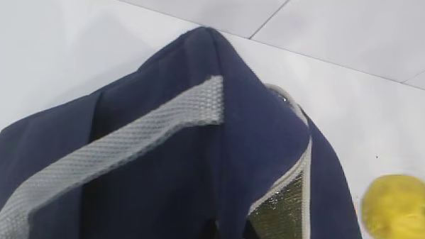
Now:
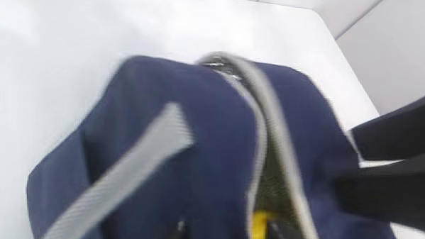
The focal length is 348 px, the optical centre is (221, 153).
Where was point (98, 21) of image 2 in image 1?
[293, 92]
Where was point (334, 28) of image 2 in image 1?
out of view
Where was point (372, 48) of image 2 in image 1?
out of view
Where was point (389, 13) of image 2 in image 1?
out of view
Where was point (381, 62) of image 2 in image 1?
out of view
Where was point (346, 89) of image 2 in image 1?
out of view
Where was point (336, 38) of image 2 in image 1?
out of view
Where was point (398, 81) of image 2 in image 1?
out of view
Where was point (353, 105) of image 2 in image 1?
out of view
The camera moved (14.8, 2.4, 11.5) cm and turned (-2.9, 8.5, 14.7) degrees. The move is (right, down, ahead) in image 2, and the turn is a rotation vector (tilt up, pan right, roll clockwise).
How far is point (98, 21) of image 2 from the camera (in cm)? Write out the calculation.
Match in image 1: (293, 92)
Lens distortion: small
Without the rotation = (293, 92) rotated by (2.9, -8.5, -14.7) degrees = (222, 65)
Parallax in x = 222 - 98 = 124 px
Pixels from centre = 222 - 221 = 1 px
Depth = (focal length × move right - pixels from centre × move ahead) / parallax = (348 × 14.8 - 1 × 11.5) / 124 = (5150.4 - 11.5) / 124 = 5138.9 / 124 = 41.4 cm
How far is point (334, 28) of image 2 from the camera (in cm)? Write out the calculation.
Match in image 1: out of view, so can't triangulate
Depth by eye ≈ 90.8 cm
